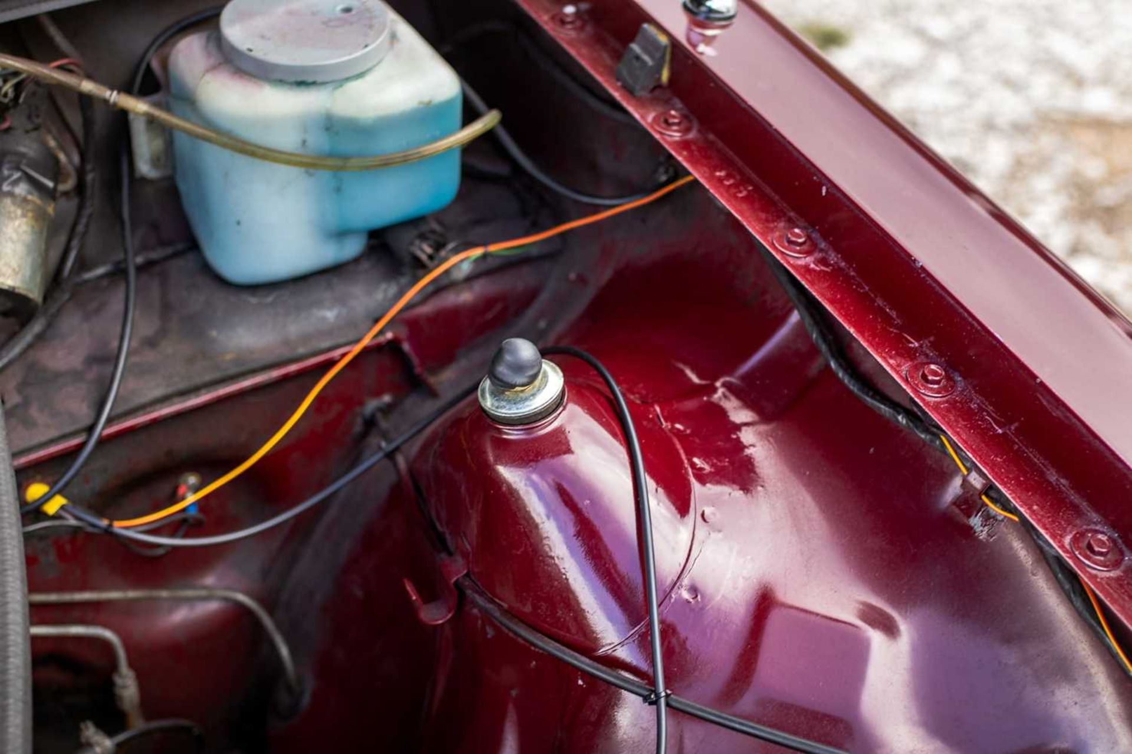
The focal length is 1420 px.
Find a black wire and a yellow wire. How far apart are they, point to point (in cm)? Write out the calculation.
Black wire: pixel (126, 259), depth ~ 90.4 cm
Yellow wire: pixel (375, 334), depth ~ 92.5 cm
Gap in the image plane ~ 16.2 cm
Depth gap = 92.5 - 90.4 = 2.1 cm
Distance = sqrt(gap in the image plane**2 + depth gap**2) = sqrt(16.2**2 + 2.1**2) = 16.3 cm
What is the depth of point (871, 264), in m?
0.76
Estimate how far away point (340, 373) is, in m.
0.93
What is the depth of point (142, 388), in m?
0.88
